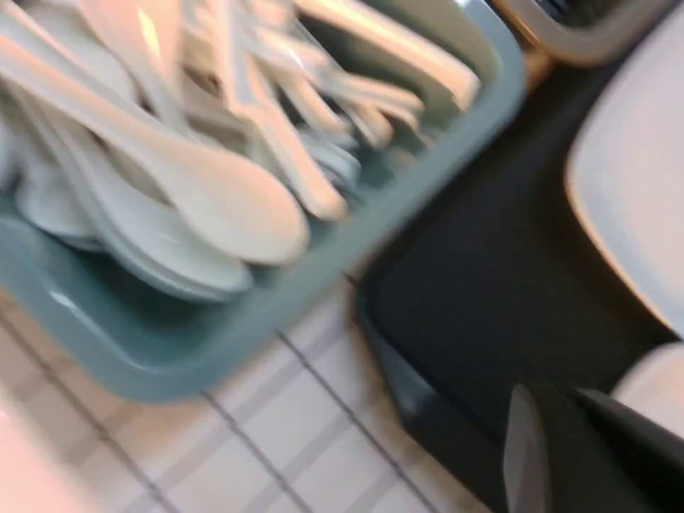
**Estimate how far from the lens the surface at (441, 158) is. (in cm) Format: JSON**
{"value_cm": 27}

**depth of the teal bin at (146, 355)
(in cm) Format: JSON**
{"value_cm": 23}

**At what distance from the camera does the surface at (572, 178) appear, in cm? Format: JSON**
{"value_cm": 38}

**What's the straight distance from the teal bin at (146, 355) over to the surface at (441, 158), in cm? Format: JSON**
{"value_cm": 14}

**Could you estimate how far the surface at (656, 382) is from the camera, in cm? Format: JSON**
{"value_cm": 38}

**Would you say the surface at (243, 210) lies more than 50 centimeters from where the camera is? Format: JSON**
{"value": false}

